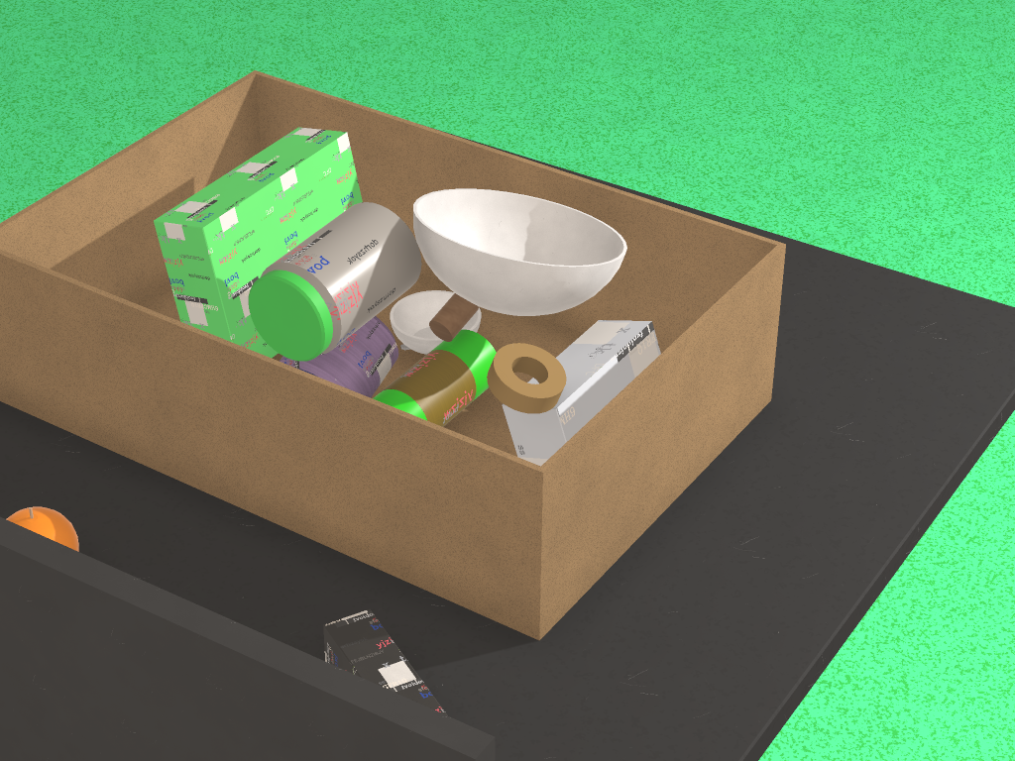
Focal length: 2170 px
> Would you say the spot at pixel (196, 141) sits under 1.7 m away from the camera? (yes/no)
No.
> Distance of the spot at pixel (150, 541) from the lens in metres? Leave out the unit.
1.84
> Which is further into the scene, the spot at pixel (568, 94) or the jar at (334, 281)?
spot at pixel (568, 94)
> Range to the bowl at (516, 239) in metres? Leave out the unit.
2.00
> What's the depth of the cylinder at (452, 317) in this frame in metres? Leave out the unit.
1.97
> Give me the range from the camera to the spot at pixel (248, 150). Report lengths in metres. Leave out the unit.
2.21
